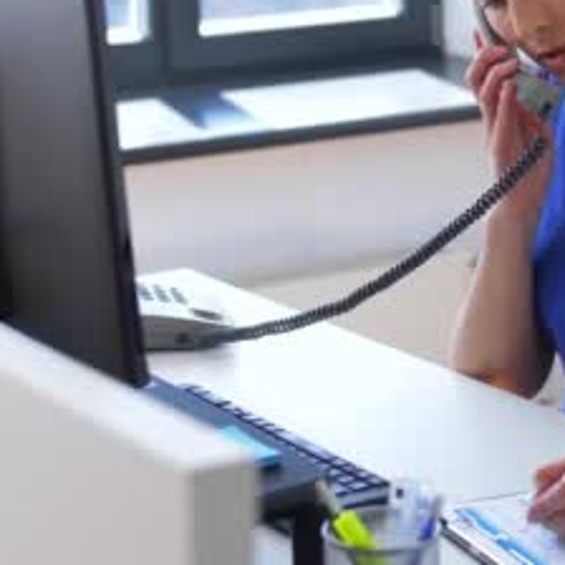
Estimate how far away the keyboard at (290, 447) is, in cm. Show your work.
Edges: (147, 384), (382, 501)
Physical size ≈ 22.7 cm
Size in pixels = √((382 − 147)² + (501 − 384)²) = 263 px
Focal length ≈ 2140 px
Distance from the camera = focal length × physical size ÷ size in pixels = 2140 × 22.7 ÷ 263 = 184.7 cm
